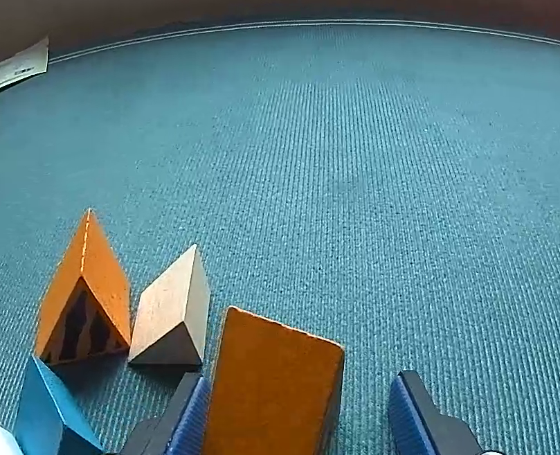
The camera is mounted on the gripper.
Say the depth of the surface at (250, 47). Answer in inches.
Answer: ~12.8 in
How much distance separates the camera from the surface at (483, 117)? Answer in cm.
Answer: ~23.1 cm
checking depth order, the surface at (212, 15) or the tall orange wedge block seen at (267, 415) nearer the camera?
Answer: the tall orange wedge block seen at (267, 415)
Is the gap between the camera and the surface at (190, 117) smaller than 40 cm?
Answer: yes
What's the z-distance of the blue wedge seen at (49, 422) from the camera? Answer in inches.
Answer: ~3.9 in
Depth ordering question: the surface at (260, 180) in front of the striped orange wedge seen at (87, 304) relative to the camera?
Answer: no
